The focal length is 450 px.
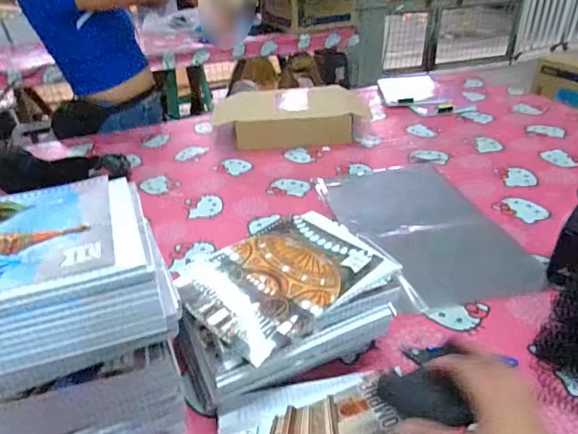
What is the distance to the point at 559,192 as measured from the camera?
841mm

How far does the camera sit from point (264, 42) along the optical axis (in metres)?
2.08

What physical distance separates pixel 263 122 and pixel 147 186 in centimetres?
30.1

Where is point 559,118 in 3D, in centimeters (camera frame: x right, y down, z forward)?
(66.6, -24.3, 114.6)

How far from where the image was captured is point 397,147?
103.5cm

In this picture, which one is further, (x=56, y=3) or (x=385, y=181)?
(x=56, y=3)

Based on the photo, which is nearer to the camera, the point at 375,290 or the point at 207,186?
the point at 375,290

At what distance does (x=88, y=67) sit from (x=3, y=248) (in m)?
0.88

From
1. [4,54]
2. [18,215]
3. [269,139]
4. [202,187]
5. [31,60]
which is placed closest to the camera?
[18,215]

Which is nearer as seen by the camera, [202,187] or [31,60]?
[202,187]

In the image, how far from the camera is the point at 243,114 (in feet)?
3.72

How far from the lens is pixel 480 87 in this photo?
52.71 inches

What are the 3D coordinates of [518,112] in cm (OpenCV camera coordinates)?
(60.9, -27.8, 122.9)

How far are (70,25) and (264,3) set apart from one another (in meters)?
1.17

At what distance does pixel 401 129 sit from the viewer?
1.12 m

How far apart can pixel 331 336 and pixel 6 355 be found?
0.29 metres

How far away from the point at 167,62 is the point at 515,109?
1.43 meters

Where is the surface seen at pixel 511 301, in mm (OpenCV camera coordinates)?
(295, 113, 614)

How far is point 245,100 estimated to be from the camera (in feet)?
3.69

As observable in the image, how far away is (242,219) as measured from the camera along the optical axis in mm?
805

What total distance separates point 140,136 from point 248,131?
0.31 meters

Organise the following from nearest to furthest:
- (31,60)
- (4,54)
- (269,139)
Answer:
(269,139), (31,60), (4,54)

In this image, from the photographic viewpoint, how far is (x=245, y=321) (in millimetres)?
438
